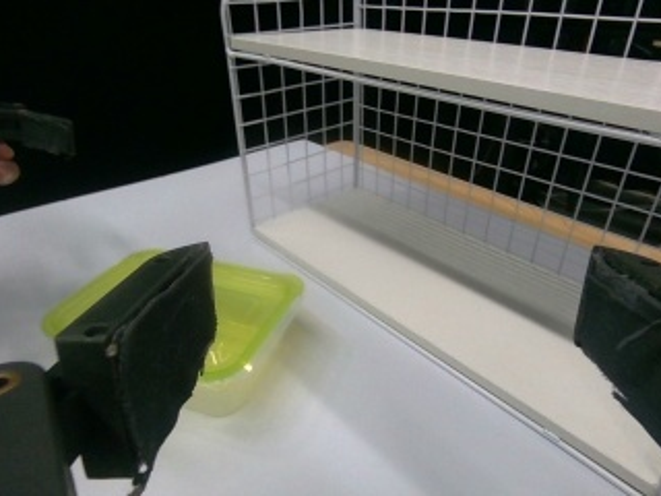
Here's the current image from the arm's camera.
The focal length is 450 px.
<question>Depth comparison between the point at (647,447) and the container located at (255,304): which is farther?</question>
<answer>the container located at (255,304)</answer>
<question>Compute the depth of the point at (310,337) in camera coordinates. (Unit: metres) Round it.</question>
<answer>0.36m</answer>
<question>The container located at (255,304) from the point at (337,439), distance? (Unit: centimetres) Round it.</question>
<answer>12cm</answer>
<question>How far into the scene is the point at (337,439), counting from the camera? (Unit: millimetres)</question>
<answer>277mm</answer>
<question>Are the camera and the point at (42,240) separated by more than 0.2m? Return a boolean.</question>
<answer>true</answer>
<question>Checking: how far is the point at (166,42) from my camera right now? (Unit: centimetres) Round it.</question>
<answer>95cm</answer>
